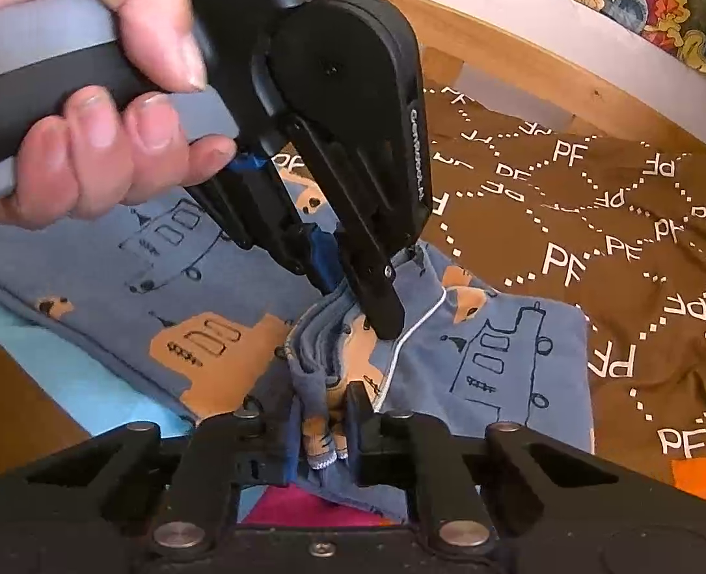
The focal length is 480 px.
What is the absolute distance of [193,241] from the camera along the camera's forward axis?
257 millimetres

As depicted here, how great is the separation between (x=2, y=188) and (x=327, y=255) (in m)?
0.135

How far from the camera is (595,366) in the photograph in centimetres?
26.2

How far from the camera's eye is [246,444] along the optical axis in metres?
0.088

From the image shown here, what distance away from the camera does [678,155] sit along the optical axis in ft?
1.305

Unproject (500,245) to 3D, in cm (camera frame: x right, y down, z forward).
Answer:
(9.4, -2.6, 30.1)

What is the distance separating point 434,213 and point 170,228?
0.530 ft

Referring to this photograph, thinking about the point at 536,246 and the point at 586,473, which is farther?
the point at 536,246

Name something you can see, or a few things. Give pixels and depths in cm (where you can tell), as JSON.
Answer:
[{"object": "white drawstring", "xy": [394, 358]}, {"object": "pants", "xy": [504, 354], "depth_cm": 23.6}]

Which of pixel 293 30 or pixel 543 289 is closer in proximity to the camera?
pixel 293 30

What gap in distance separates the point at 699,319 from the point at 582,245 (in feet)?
0.327

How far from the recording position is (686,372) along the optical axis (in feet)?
0.819

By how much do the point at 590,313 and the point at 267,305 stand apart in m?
0.200

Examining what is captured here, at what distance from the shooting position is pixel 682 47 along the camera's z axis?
0.472 metres

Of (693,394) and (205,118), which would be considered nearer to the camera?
(205,118)

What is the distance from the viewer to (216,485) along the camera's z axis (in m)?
0.067

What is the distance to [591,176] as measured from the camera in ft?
1.426

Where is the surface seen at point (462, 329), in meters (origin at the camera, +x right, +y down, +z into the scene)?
(0.056, 0.022, 0.245)
